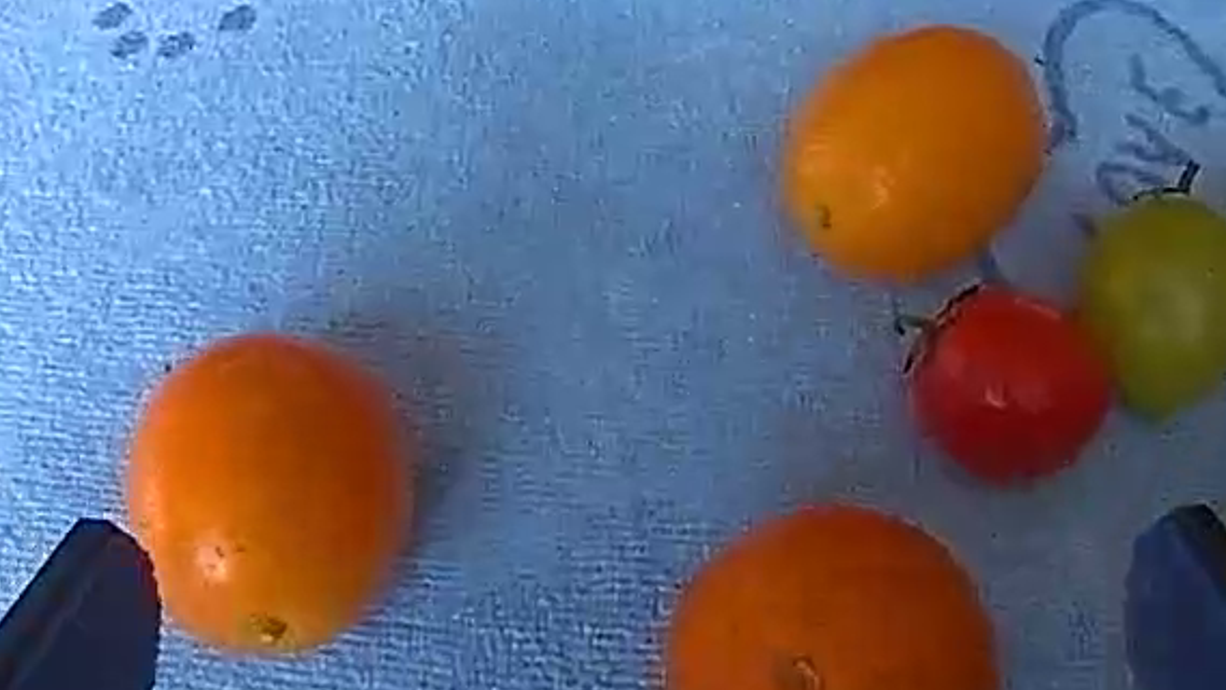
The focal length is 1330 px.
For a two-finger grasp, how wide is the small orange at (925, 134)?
roughly 1.7 inches
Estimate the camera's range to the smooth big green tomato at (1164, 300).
roughly 7.0 inches
